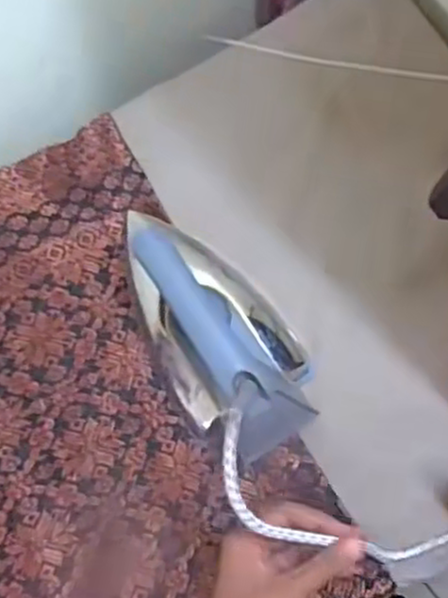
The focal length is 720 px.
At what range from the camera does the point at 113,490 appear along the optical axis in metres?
0.591

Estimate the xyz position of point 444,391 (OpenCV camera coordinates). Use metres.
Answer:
(0.183, 0.077, 0.577)

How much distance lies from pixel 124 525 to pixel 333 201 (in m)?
0.326

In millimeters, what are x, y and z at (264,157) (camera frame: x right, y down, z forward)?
(38, -128, 657)

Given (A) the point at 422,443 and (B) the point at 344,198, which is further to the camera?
(B) the point at 344,198

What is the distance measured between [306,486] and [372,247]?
0.212 metres

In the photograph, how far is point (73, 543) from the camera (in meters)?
0.582

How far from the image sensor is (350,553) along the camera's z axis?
477mm

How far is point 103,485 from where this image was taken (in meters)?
0.593

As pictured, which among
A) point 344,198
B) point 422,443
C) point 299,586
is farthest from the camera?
point 344,198

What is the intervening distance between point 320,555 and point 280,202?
31.0 centimetres

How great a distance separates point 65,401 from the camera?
614 millimetres

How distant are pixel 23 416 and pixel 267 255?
247mm

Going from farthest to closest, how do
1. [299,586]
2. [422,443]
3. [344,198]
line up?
[344,198] > [422,443] > [299,586]

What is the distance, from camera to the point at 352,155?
2.088 ft

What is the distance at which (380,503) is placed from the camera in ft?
1.877

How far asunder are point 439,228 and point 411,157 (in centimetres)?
7.2

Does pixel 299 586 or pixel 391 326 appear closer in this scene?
pixel 299 586

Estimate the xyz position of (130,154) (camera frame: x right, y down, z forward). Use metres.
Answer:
(-0.080, -0.127, 0.653)

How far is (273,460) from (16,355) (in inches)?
9.33

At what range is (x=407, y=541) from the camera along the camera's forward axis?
564 mm

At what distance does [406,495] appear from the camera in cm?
57.3

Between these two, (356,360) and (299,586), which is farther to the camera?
(356,360)
